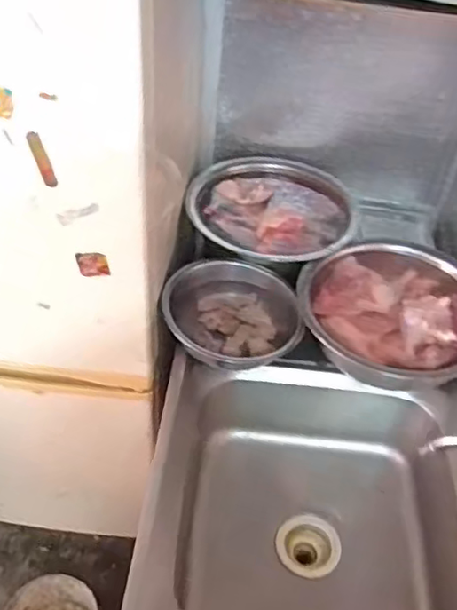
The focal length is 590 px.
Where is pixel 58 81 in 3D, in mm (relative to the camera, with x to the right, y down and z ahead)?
(-193, -252, 687)

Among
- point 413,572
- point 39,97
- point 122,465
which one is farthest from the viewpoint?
point 122,465

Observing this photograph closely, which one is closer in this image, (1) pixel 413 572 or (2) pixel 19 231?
(2) pixel 19 231

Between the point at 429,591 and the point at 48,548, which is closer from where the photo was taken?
the point at 429,591

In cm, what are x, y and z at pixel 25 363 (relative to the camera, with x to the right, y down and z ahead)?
(-35.0, 10.2, 101.2)

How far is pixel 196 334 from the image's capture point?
1007 millimetres

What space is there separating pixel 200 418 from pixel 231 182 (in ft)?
1.874

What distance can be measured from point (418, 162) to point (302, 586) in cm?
95.1

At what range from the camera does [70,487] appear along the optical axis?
1.332 m

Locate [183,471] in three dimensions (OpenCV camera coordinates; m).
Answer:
(-0.067, 0.248, 0.859)

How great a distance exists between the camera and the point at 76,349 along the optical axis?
99.2 cm

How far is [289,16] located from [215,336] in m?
0.655

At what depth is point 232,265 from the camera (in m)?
1.050

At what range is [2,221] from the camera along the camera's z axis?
0.825 meters

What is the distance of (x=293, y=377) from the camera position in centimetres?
103.2

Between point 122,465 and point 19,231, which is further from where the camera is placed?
point 122,465

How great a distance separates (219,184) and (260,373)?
475 millimetres

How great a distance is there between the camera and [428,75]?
1.249 m

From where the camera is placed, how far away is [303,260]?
1.081m

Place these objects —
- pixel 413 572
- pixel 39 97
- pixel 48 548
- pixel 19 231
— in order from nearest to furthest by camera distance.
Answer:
1. pixel 39 97
2. pixel 19 231
3. pixel 413 572
4. pixel 48 548

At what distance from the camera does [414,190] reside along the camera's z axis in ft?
4.631

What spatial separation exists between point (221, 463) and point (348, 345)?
308mm

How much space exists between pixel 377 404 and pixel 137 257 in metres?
0.523
